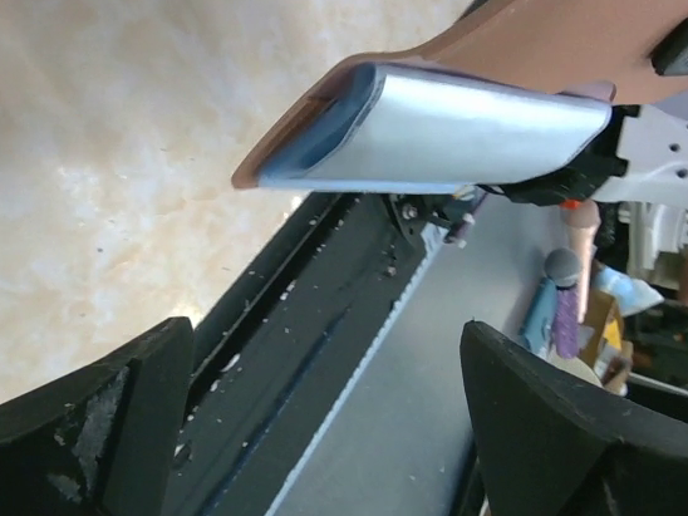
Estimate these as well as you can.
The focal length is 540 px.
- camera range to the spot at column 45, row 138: 9 inches
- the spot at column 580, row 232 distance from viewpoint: 33 inches
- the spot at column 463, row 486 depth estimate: 27 inches
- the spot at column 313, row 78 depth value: 14 inches
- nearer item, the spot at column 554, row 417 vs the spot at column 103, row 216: the spot at column 554, row 417
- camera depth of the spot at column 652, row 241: 52 inches
